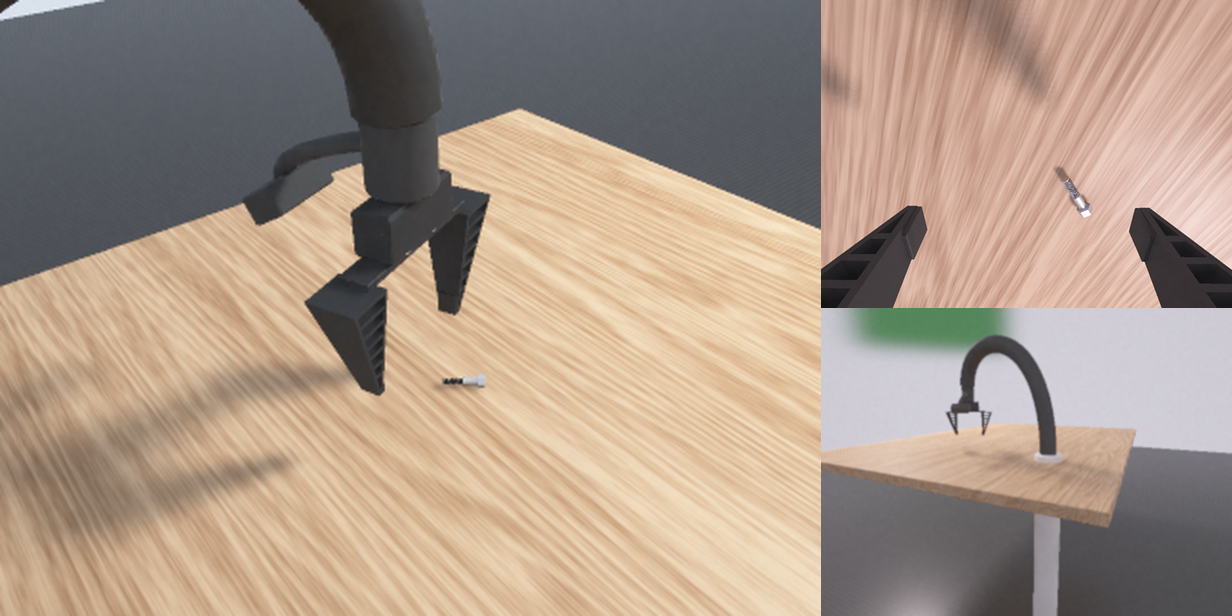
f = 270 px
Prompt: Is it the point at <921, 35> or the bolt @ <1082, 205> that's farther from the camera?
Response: The bolt @ <1082, 205>

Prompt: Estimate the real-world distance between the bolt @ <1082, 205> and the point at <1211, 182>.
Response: 0.091 m

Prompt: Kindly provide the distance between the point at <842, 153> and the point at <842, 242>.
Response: 0.088 m

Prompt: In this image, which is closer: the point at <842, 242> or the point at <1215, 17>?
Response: The point at <1215, 17>

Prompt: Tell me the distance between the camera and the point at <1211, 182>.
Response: 0.187 m

